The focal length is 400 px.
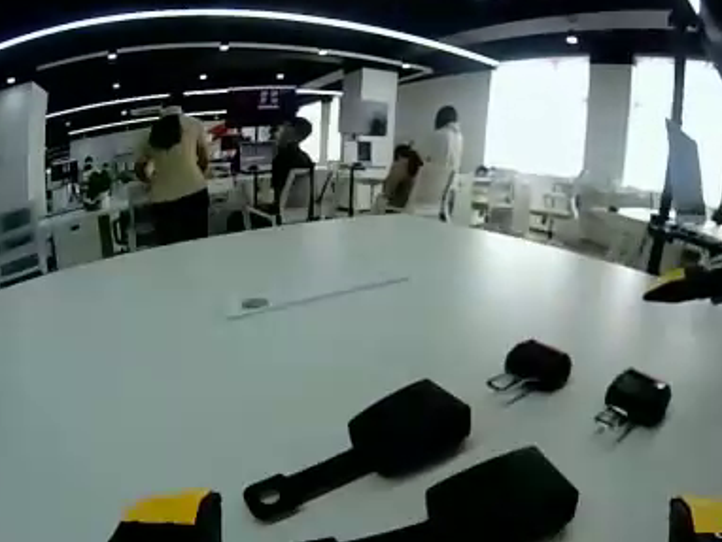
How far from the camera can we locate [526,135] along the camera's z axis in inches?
154.65

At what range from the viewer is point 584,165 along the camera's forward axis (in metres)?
3.31

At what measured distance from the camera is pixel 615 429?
0.24m

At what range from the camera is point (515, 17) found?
3.48m

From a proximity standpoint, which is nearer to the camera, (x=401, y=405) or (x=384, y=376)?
(x=401, y=405)

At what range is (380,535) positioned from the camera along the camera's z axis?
0.17 m

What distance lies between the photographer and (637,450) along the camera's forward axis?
8.56 inches

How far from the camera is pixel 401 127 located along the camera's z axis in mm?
5365

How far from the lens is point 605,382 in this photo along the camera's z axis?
0.31 meters

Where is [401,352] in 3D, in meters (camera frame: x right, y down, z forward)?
(0.040, 0.081, 0.390)

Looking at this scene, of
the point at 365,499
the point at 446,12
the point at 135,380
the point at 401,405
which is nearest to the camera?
the point at 365,499

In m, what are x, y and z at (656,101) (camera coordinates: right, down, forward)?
(2.524, -1.630, 2.623)

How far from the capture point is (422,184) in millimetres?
2585

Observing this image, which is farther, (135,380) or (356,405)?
(135,380)

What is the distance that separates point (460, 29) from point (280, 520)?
16.467ft

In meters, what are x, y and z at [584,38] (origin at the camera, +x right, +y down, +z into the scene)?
(2.156, -2.518, 3.178)

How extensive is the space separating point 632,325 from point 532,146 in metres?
4.00

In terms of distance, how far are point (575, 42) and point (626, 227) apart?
2.89 metres

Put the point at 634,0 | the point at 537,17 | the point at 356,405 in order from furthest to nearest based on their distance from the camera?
the point at 537,17, the point at 634,0, the point at 356,405

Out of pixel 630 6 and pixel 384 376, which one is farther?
pixel 630 6

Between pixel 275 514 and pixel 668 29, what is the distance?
13.413 feet

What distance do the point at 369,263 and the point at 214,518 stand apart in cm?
62.2

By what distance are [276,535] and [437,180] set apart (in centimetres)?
258.3
